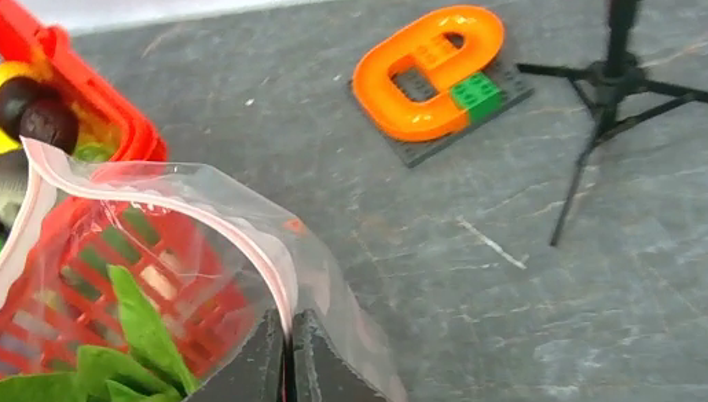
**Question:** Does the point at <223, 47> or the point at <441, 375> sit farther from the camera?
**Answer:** the point at <223, 47>

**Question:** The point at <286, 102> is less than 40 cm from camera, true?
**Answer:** no

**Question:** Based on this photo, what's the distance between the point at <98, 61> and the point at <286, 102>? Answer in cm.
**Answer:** around 31.4 cm

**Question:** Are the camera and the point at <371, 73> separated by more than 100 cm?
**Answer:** no

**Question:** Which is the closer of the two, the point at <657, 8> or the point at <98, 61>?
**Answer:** the point at <657, 8>

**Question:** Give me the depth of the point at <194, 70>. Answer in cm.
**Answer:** around 70.1 cm

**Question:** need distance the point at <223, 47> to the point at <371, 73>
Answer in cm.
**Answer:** around 22.7 cm

